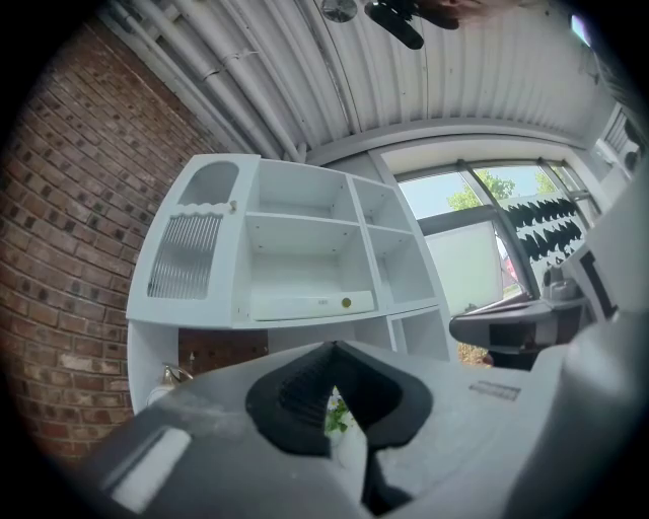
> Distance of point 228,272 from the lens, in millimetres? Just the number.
316
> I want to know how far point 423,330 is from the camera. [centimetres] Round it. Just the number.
55
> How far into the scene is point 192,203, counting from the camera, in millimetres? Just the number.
353
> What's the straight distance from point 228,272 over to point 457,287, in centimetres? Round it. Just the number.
139
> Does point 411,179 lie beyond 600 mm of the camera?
yes
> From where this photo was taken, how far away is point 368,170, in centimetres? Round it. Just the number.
117
